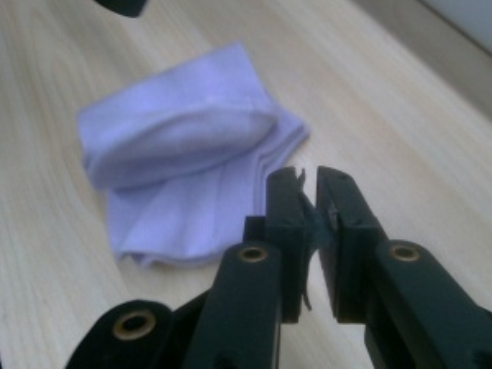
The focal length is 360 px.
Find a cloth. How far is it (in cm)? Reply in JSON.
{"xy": [187, 136], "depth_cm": 14.5}
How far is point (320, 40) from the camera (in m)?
0.201
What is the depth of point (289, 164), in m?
0.167
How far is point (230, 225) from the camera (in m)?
0.151
